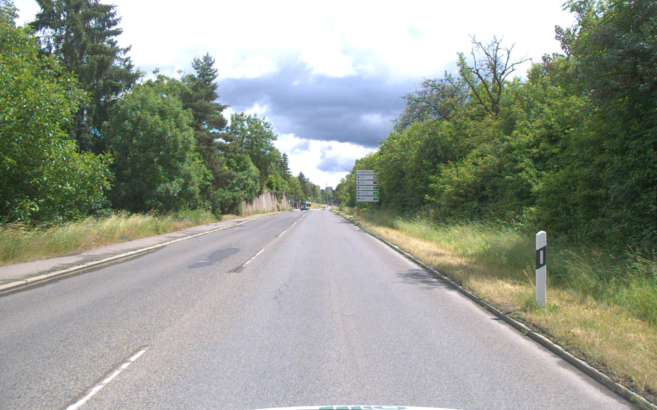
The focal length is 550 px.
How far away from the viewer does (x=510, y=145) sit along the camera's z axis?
21849 millimetres

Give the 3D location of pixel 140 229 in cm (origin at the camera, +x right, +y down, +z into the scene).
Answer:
(-890, 123, 2548)

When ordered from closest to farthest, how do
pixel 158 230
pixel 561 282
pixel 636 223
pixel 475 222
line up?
pixel 561 282, pixel 636 223, pixel 475 222, pixel 158 230

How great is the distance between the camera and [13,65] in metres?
16.7

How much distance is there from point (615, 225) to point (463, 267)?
343 cm

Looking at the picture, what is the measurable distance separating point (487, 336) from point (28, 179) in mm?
19854

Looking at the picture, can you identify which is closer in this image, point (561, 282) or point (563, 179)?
point (561, 282)

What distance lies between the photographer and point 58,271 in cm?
1332

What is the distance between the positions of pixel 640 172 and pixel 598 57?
8.07 ft

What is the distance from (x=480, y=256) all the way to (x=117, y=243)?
14.7m

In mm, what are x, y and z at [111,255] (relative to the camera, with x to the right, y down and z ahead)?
(-7116, 1644, 17674)

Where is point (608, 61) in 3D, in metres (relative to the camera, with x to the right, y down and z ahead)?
(5.39, -2.62, 10.85)

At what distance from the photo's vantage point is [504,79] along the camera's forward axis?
3239 cm

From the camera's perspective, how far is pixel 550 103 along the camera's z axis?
22.9 meters

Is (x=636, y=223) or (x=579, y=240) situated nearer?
(x=636, y=223)

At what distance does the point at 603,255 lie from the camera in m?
11.7

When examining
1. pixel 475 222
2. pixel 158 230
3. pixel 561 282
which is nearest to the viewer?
pixel 561 282

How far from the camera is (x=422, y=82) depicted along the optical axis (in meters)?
44.1

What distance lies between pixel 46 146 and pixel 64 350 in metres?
12.8

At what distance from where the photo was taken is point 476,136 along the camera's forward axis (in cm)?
2999

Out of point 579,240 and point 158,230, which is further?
point 158,230

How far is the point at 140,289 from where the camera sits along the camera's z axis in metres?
10.1

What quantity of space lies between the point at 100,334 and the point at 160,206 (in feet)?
88.4
